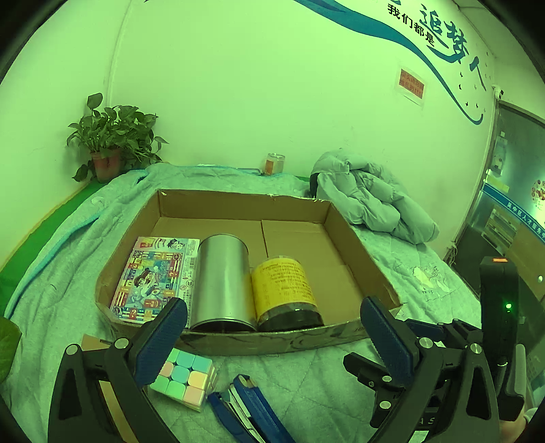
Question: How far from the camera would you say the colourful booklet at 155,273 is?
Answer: Approximately 29.8 cm.

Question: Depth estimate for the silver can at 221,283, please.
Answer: 25.7 cm, roughly.

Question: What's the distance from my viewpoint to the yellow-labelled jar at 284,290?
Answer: Estimated at 26.1 cm.

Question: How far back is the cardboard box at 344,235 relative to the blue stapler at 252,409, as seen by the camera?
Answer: 29.2 cm farther.

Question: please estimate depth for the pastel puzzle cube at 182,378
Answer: 16.6 cm, roughly.

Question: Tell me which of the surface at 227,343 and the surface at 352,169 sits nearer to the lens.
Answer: Pretty sure it's the surface at 227,343.

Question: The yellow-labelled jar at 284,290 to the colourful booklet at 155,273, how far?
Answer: Roughly 20.9 cm in a straight line.

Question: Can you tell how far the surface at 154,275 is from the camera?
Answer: About 29.5 cm from the camera.

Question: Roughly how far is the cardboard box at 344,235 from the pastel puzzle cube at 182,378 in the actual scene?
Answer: Looks like 42.6 cm.

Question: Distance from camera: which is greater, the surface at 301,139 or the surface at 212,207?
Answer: The surface at 301,139 is the more distant one.

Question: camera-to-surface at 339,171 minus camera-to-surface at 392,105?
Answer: Close to -28.4 cm.

